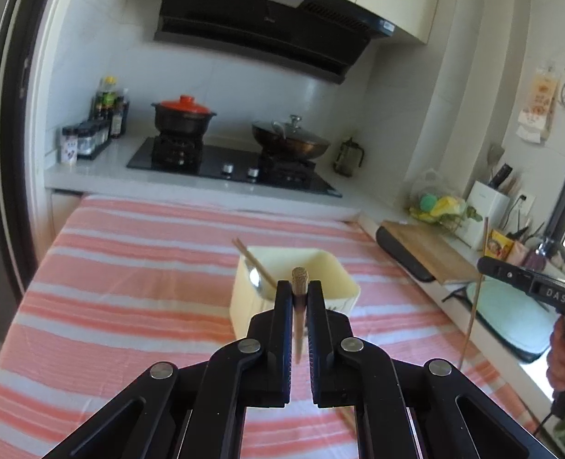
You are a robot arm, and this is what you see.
- What's the range from the camera to the spot at pixel (214, 135) in inches?
= 49.1
- Distance between the spot at pixel (334, 89) and the spot at pixel (207, 155) please
(Unit: inches)
= 28.7
- The spot at pixel (207, 155) further away than the spot at pixel (133, 226)? Yes or no?
= yes
- In the actual world, the spot at pixel (419, 209) is how far from the spot at pixel (430, 195) in inches?
= 3.1
- What depth does the camera see the spot at pixel (334, 89) at in inches?
= 50.7
